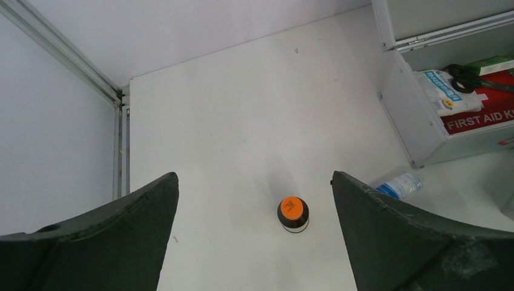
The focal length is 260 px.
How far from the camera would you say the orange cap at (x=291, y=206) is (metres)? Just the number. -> 0.338
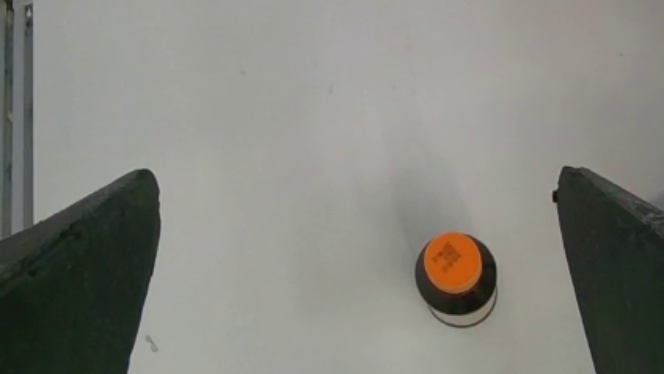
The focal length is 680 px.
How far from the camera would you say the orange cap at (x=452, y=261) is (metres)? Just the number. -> 0.338
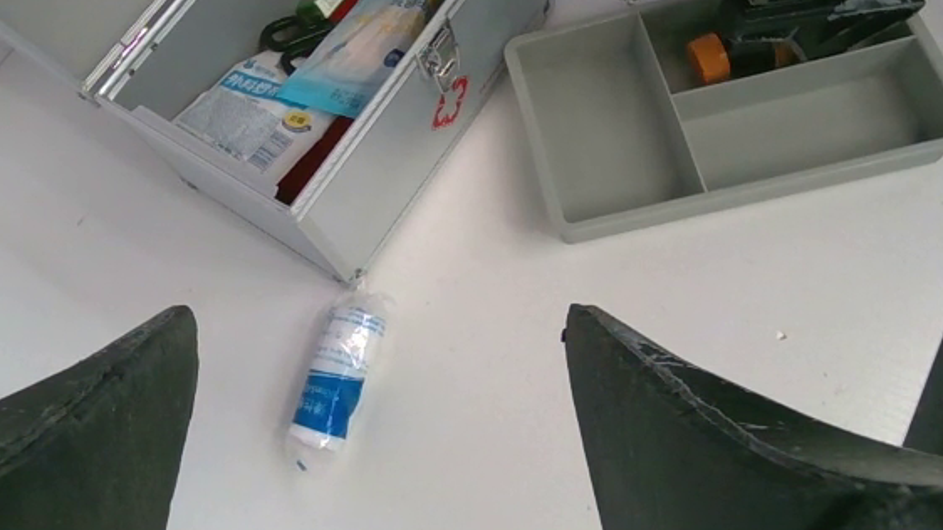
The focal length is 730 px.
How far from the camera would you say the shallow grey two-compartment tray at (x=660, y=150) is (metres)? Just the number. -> 0.455
